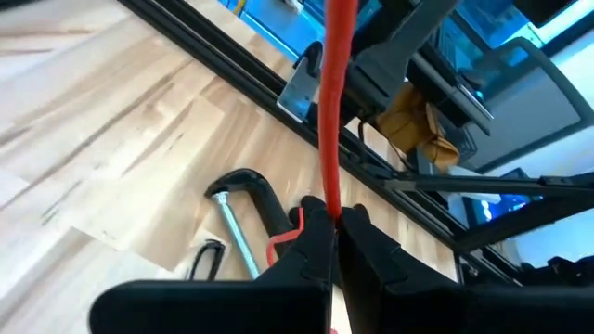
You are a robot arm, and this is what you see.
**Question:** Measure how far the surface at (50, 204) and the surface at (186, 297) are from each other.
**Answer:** Around 27.3 cm

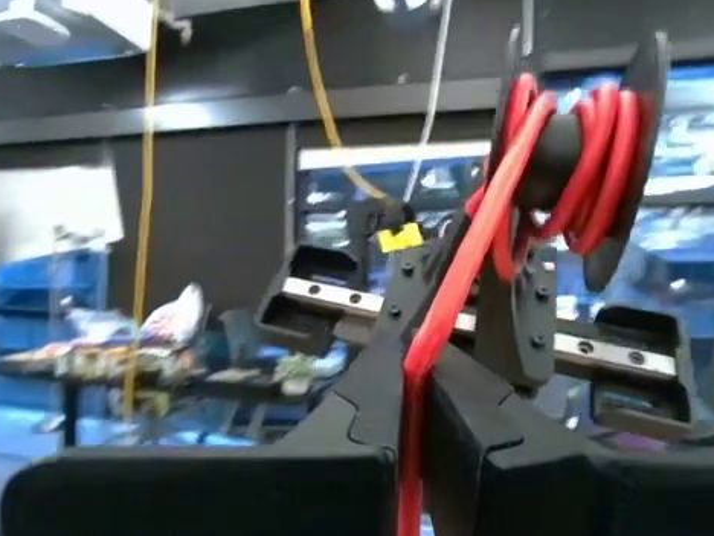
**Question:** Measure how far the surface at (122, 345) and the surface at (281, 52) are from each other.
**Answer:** Around 240.3 cm

